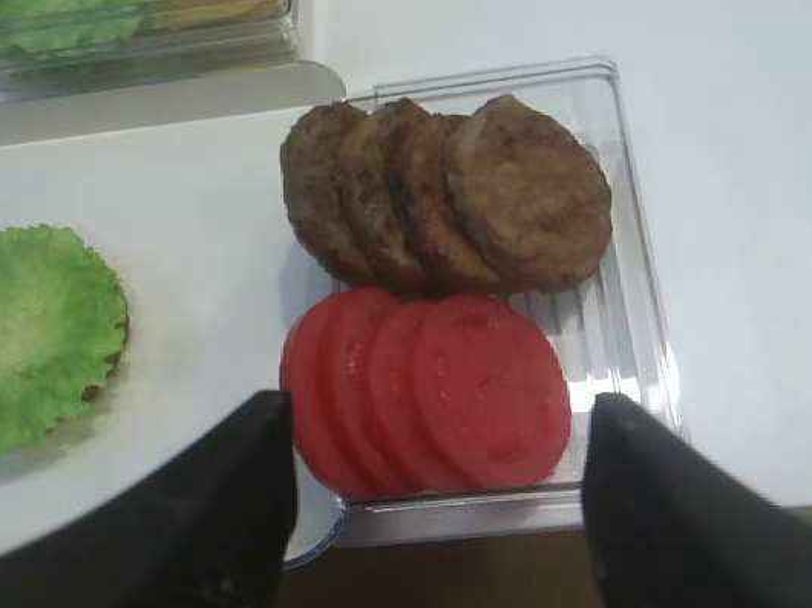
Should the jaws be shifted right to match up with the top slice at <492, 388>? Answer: Yep
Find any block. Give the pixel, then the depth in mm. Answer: I'd need a view that shows the block, and this one doesn't.
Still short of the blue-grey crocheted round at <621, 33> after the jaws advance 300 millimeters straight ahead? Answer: I can't tell, because I don't see any blue-grey crocheted round.
